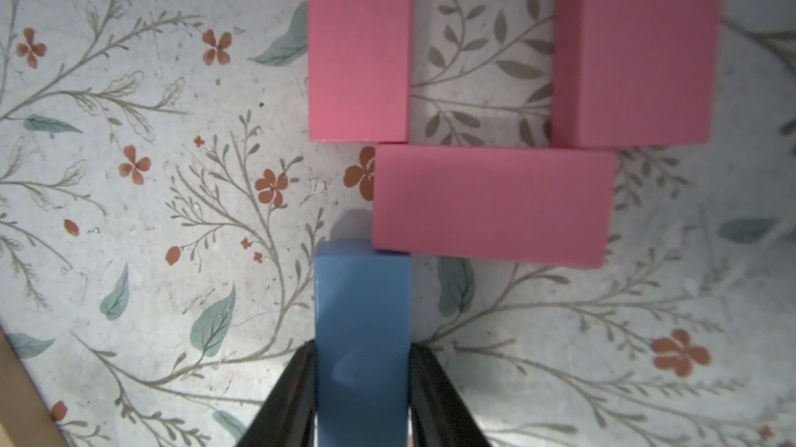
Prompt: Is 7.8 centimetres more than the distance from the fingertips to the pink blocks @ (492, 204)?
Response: Yes

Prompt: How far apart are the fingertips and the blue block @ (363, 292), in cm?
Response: 2.5 centimetres

